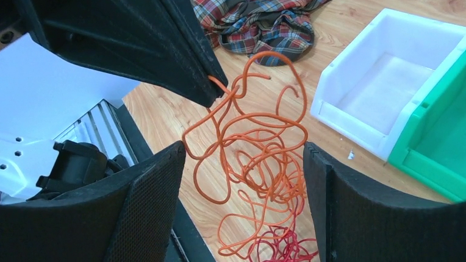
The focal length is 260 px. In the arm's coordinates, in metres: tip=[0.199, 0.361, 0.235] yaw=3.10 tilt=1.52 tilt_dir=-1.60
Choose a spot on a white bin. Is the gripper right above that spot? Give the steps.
White bin: pixel (389, 86)
Going straight down, the gripper lands at: (311, 235)
Offset right in the image ≈ 0.144 m
Offset up in the image ≈ 0.196 m
Image right, in the arm's axes = (cos(yaw), sin(yaw)) = (cos(3.10), sin(3.10)) = (-0.999, 0.042)
Image up, in the arm's axes = (-sin(yaw), cos(yaw)) = (-0.042, -0.999)
Move = offset right × image right + offset up × image up = 0.144 × (-0.999, 0.042) + 0.196 × (-0.042, -0.999) = (-0.152, -0.190) m
Target = tip + move = (0.199, 0.361) + (-0.152, -0.190) = (0.047, 0.171) m
Distance to move = √((-0.152)² + (-0.190)²) = 0.243 m
Lined up (within 0.02 m)? 0.243 ≥ 0.02, so no
